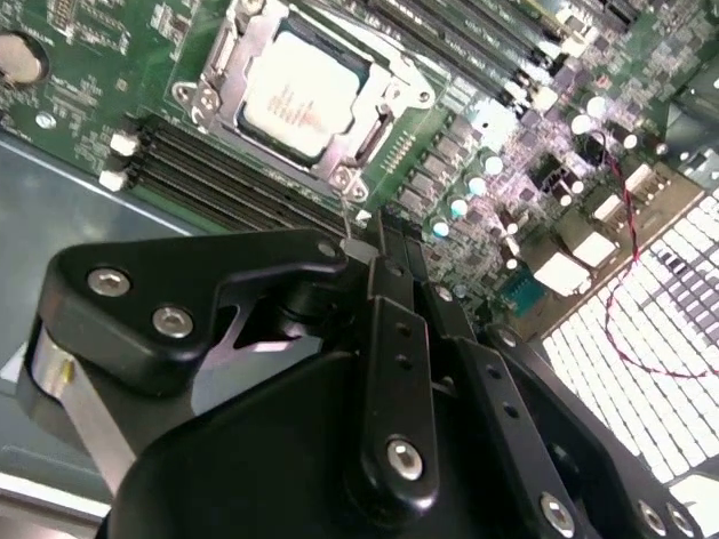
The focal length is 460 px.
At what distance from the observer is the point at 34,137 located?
0.217 meters

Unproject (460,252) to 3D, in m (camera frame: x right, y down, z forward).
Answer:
(0.055, -0.009, 0.250)

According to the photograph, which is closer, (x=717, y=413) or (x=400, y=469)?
(x=400, y=469)

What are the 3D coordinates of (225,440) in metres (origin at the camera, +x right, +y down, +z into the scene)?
(-0.018, 0.023, 0.061)

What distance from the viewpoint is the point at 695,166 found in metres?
0.194

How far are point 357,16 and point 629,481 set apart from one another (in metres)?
0.182

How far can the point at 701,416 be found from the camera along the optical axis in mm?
153

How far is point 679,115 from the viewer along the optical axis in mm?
204

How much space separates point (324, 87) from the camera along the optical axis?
194 millimetres

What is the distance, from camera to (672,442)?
157 millimetres

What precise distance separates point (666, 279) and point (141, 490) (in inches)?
8.10

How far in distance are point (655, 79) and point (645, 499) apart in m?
0.189

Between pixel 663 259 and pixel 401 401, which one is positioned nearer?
pixel 401 401

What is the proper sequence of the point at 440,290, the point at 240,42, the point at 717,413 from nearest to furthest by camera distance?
the point at 440,290 → the point at 717,413 → the point at 240,42

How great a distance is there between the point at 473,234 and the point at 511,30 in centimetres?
9.9

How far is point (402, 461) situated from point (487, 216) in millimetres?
192

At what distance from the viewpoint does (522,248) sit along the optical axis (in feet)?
0.801

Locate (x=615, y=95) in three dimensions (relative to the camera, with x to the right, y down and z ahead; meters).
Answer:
(0.115, -0.078, 0.201)

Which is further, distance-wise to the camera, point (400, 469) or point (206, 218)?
point (206, 218)

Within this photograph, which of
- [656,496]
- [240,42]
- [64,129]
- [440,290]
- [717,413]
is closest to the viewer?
[656,496]

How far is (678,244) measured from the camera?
0.190m

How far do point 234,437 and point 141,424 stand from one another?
0.050ft

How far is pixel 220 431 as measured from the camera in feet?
0.202
